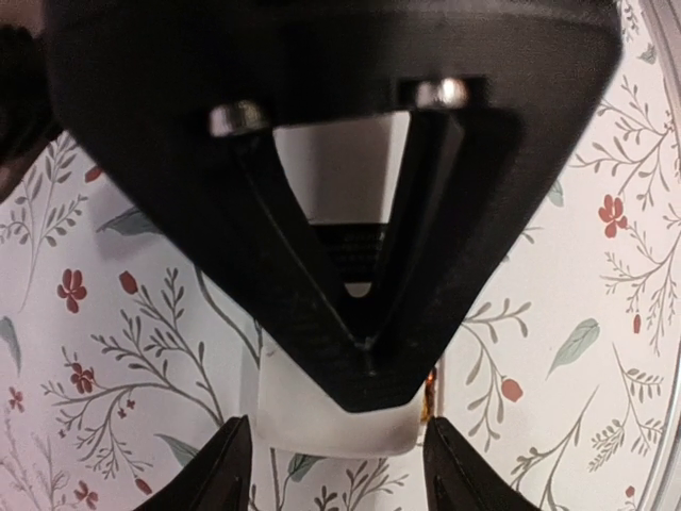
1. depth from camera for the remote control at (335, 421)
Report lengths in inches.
3.5 inches
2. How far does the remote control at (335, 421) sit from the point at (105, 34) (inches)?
3.7 inches
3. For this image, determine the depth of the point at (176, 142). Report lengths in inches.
1.3 inches
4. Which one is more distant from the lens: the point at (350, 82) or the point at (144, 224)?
the point at (144, 224)
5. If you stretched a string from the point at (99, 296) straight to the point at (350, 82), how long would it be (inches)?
5.2 inches
